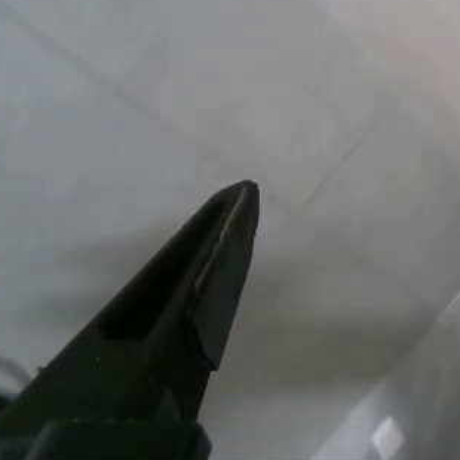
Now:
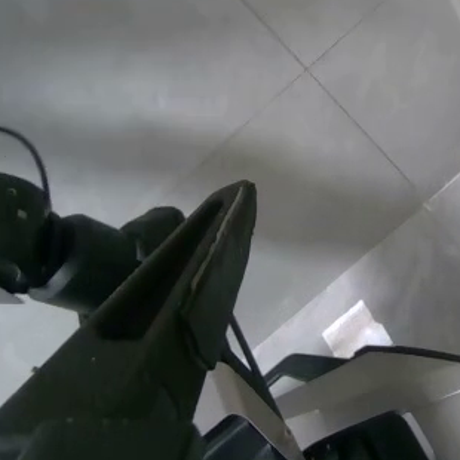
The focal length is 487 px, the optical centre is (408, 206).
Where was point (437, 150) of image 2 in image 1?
[441, 265]
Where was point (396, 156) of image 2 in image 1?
[401, 277]
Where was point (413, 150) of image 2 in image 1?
[417, 269]
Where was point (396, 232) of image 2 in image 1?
[414, 351]
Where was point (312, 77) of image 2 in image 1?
[304, 218]
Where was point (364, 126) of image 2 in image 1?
[363, 254]
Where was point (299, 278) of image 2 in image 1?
[319, 411]
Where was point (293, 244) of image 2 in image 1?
[307, 378]
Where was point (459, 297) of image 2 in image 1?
out of view
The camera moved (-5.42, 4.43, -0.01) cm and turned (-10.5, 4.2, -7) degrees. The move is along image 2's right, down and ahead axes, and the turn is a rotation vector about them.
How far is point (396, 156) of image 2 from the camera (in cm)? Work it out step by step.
In image 1: (401, 277)
Lens distortion: small
Without the rotation = (401, 277) rotated by (10.5, -4.2, 7) degrees = (362, 184)
Parallax in x = 362 − 396 = -34 px
Pixels from centre = 362 − 408 = -46 px
Depth = (focal length × move right − pixels from centre × move ahead) ÷ parallax = (487 × (-5.42) − (-46) × (-0.01)) ÷ (-34) = (-2639.54 − 0.46) ÷ (-34) = -2640 ÷ (-34) = 77.6 cm
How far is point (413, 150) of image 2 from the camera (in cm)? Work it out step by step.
In image 1: (417, 269)
Lens distortion: small
Without the rotation = (417, 269) rotated by (10.5, -4.2, 7) degrees = (379, 178)
Parallax in x = 379 − 413 = -34 px
Pixels from centre = 379 − 408 = -29 px
Depth = (focal length × move right − pixels from centre × move ahead) ÷ parallax = (487 × (-5.42) − (-29) × (-0.01)) ÷ (-34) = (-2639.54 − 0.29) ÷ (-34) = -2639.83 ÷ (-34) = 77.6 cm
